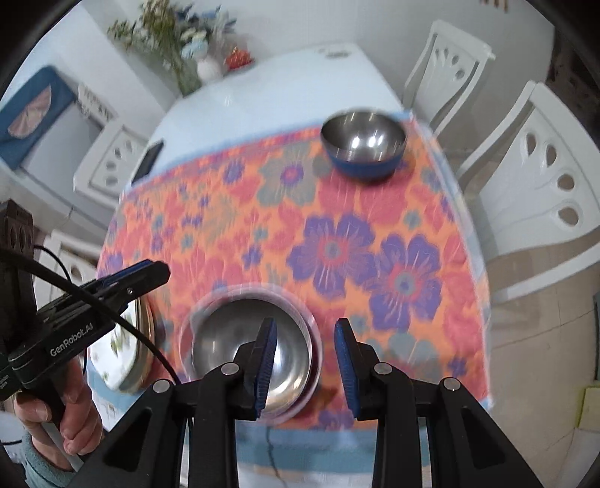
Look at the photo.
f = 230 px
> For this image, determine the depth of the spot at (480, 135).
0.889 meters, roughly.
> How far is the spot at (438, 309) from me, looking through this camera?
Looks like 0.228 meters.
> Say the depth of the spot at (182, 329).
It's about 0.213 meters away.
